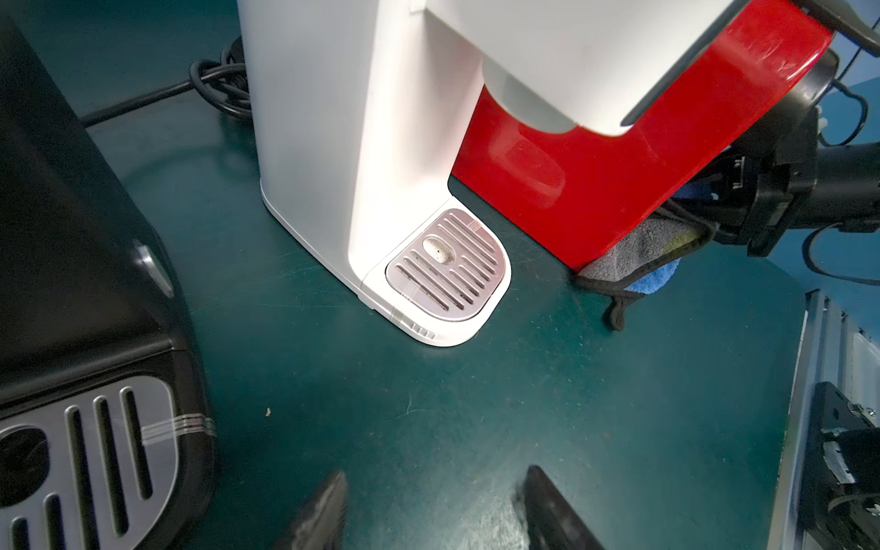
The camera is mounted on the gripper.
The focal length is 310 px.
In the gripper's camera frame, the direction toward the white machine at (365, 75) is up.
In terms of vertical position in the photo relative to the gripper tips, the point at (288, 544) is further down.
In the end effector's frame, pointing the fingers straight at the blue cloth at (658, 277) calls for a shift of 207 mm to the right and 38 mm down.
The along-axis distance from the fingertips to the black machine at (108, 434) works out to 28 mm.
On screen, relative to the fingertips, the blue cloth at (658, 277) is higher.
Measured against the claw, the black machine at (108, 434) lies left.
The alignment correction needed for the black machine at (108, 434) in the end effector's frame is 141 mm to the left and 26 mm down.
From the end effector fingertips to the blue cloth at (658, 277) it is 287 mm.
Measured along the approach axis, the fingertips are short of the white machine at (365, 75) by 78 mm.
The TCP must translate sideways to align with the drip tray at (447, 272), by 9 mm to the right.
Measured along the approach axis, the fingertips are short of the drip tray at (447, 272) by 137 mm.
